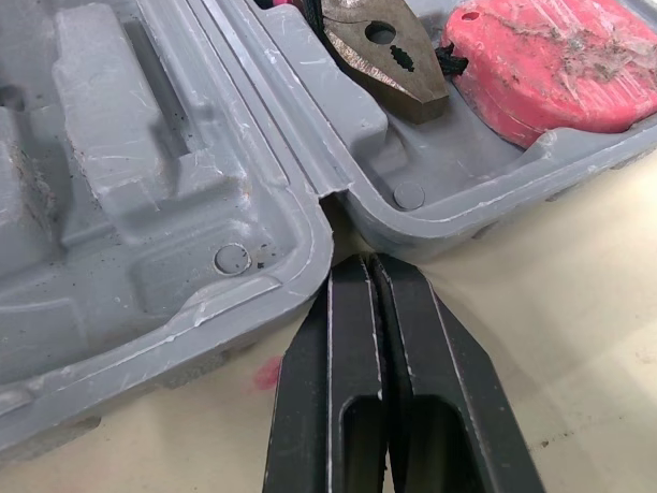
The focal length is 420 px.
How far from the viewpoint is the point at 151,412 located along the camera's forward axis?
83mm

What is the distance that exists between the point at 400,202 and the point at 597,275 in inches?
2.03

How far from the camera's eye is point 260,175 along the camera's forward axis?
8.8 cm

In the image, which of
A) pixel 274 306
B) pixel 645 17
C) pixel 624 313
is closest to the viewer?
pixel 274 306

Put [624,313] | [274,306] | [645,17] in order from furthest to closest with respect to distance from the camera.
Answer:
[645,17] → [624,313] → [274,306]

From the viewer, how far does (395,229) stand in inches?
3.23

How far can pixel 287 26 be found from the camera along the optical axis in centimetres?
11.1

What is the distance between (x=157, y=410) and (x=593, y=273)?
0.340 feet

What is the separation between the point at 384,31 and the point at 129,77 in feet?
0.222

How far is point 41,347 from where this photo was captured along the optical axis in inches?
3.18

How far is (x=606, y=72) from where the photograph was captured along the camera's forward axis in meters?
0.105

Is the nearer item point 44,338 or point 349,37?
point 44,338

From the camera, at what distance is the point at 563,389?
0.089m

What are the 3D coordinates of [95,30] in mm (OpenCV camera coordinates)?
(-60, -56, 107)

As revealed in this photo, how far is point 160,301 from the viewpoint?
0.286 feet

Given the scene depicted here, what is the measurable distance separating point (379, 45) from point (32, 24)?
99mm

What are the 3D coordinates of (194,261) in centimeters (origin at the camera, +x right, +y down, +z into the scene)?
(-2.9, 0.3, 9.2)

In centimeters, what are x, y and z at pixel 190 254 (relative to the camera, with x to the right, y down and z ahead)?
(-3.0, 0.2, 9.2)

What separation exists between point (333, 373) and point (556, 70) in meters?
0.096

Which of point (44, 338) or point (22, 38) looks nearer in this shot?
point (44, 338)

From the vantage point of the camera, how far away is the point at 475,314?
0.315 feet

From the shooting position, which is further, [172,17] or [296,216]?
[172,17]

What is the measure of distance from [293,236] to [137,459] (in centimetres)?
5.2
